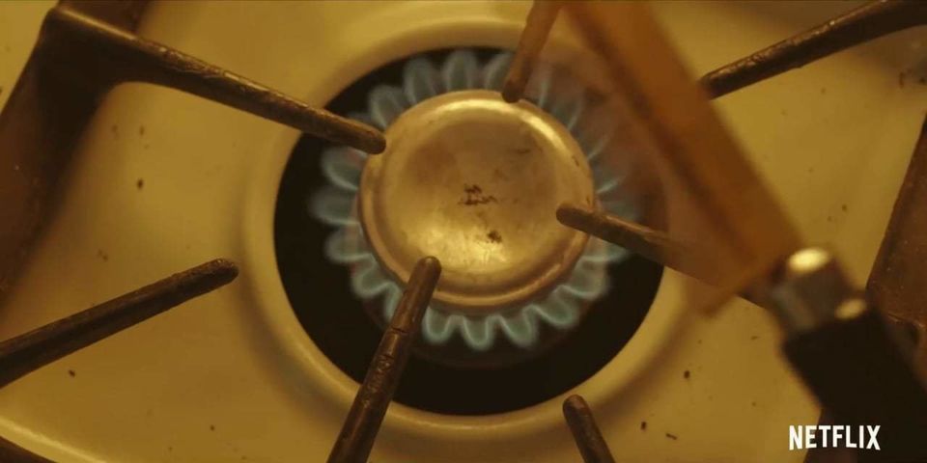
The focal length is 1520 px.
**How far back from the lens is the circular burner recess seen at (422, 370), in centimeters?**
45.4cm

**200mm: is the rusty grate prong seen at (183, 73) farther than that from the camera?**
yes

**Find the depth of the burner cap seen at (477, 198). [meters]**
0.454m

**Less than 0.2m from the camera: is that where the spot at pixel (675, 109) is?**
no

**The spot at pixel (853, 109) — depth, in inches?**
18.6in

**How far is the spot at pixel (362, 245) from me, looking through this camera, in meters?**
0.464m

